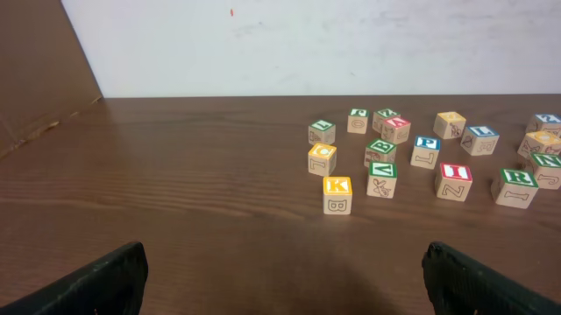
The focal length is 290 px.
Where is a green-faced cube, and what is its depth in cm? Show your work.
Position in the image: (322, 128)
Opposite edges: (308, 132), (335, 132)
Span in the image = 335 - 308 = 27 px
Actual span ≈ 3.9 cm
Depth = focal length · actual span / span in the image = 290 · 3.9 / 27 = 41.9 cm
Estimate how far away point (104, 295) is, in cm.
7.5
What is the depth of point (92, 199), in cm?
36.8
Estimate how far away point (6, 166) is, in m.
0.450
